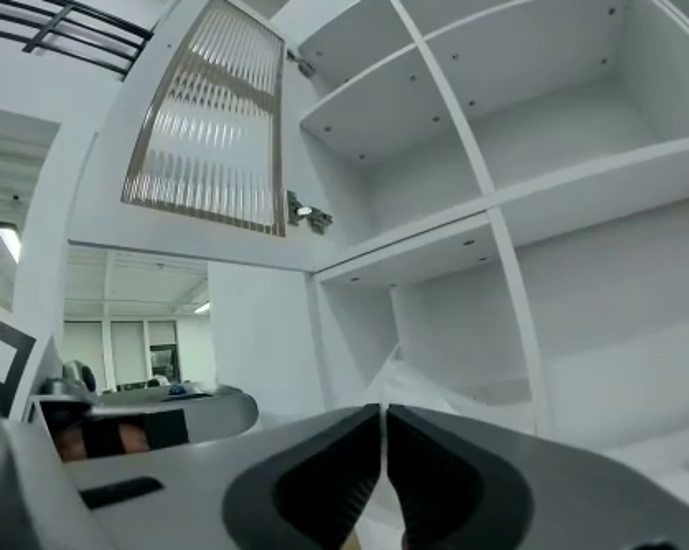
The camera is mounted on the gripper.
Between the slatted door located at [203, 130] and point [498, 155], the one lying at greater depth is point [498, 155].
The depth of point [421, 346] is 525 millimeters.
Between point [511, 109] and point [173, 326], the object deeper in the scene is point [173, 326].
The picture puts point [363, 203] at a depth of 617 millimeters.
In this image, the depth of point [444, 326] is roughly 497 millimeters.
